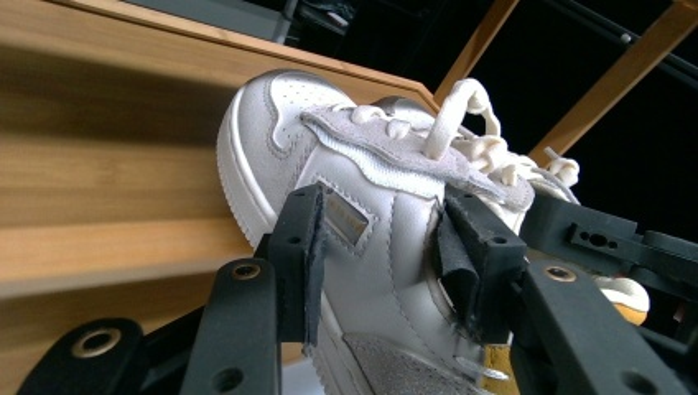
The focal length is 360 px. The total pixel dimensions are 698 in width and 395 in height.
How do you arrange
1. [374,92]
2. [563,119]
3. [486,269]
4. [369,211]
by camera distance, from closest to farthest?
1. [486,269]
2. [369,211]
3. [563,119]
4. [374,92]

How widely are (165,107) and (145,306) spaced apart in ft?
0.386

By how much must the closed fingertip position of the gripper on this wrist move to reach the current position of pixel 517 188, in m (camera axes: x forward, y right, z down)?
(0.020, 0.054, -0.011)

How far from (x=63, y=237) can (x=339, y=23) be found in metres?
1.836

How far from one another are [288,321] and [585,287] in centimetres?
5.7

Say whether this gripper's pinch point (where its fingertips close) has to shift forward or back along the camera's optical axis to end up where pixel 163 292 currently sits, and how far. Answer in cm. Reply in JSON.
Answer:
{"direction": "forward", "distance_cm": 2.5}

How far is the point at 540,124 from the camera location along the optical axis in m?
1.093

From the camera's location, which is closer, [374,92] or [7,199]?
[7,199]

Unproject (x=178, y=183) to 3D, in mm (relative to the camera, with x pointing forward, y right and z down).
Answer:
(169, -81, -7)

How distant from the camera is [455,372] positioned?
78mm

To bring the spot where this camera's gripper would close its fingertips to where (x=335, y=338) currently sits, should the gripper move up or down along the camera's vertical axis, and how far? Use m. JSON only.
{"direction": "down", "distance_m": 0.027}

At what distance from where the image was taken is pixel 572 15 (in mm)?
995

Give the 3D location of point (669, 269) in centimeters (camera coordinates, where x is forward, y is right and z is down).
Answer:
(12.6, 11.4, 2.5)

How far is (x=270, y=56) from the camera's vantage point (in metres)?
0.315

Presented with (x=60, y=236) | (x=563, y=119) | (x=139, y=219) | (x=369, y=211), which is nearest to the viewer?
(x=369, y=211)

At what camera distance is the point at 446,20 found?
141.5cm

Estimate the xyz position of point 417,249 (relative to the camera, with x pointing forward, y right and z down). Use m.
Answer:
(0.087, 0.017, 0.013)

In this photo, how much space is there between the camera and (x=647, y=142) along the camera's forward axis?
2.996 feet

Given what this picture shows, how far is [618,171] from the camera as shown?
0.961m

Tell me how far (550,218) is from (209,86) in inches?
8.50

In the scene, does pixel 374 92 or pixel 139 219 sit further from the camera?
pixel 374 92

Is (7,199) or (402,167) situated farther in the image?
(7,199)

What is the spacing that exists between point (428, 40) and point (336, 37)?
0.519m

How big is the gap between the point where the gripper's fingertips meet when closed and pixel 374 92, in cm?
27.7

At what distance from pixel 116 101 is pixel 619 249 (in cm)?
24.4

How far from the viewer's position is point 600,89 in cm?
28.0

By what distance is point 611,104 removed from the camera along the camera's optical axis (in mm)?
275
